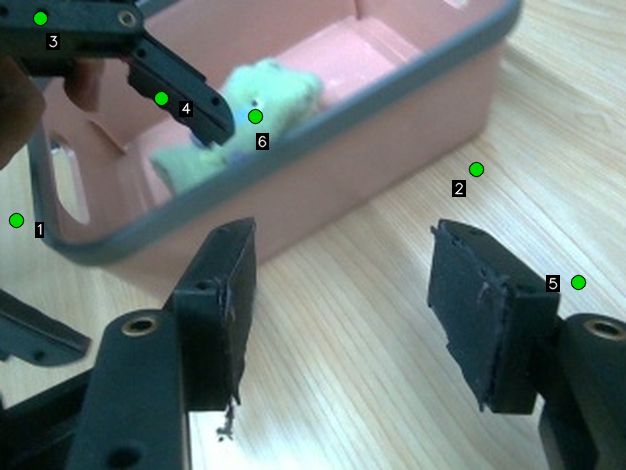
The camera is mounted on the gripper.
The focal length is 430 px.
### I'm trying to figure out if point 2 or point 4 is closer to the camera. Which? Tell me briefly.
The nearer one is point 4.

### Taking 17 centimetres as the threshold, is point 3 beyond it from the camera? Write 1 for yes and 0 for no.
0

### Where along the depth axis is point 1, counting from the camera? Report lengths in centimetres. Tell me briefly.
Estimated at 34.1 centimetres.

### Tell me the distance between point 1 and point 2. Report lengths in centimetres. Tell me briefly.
Close to 35.3 centimetres.

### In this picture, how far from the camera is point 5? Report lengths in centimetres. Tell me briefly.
The depth is 21.2 centimetres.

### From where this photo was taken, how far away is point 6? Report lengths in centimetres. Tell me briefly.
25.6 centimetres or so.

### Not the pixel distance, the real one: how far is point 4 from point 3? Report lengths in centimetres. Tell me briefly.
Straight line: 4.1 centimetres.

